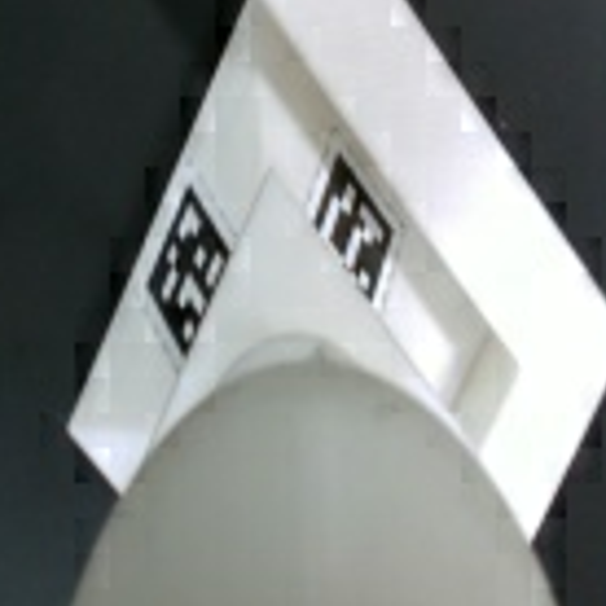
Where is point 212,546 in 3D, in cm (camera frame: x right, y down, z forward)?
(-0.9, 1.4, 6.8)

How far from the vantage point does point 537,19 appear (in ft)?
0.659

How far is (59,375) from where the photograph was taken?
20.0 cm

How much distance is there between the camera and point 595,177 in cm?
20.7

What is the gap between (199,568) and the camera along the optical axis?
0.068m

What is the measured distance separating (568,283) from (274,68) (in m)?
0.080

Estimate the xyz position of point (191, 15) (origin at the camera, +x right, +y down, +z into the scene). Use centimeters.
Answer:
(-3.1, -4.5, 19.2)

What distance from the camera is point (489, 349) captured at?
19.4 centimetres

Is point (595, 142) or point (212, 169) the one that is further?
point (595, 142)

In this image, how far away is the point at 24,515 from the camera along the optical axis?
0.204 m

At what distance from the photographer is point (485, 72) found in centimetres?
20.1

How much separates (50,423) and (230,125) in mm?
75

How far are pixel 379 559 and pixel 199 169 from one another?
0.127 meters

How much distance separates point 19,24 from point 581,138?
0.160m

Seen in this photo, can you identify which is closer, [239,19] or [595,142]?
[239,19]

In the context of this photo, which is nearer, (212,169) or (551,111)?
(212,169)

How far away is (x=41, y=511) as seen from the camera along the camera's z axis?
0.669 ft

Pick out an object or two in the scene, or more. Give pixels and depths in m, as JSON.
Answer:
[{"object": "bulb", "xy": [309, 581], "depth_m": 0.068}]
